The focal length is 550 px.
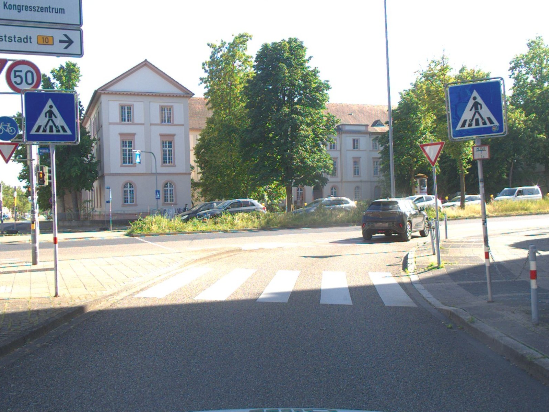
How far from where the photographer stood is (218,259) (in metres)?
14.8

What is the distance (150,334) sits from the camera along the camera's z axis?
6.43 m

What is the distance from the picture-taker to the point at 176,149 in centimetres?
5769

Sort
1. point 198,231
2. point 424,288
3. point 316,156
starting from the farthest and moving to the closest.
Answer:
point 316,156 → point 198,231 → point 424,288

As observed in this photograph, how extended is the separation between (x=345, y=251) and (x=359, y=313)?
9.19 m

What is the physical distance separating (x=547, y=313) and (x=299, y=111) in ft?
149

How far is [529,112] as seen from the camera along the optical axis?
67825 mm

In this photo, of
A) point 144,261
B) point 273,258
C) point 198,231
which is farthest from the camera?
point 198,231

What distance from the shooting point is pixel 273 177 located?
167ft

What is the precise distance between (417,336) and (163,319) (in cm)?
321

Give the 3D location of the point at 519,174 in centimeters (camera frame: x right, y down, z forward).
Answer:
(3433, -425, 7820)

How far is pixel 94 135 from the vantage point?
66.0 m

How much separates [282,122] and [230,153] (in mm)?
10690

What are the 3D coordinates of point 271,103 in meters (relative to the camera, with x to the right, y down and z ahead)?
(-0.26, -9.15, 51.97)

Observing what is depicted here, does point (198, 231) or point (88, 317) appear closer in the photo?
point (88, 317)

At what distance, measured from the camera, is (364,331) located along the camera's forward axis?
684 centimetres

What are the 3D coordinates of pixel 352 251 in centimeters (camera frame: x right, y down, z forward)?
(239, 132, 1695)

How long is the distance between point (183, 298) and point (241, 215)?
20279mm

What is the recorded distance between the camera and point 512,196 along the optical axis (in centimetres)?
4793

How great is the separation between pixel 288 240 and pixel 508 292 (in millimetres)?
12985

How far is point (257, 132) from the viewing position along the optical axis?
50.9 metres

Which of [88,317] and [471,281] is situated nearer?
[88,317]

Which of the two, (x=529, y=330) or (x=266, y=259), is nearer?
(x=529, y=330)
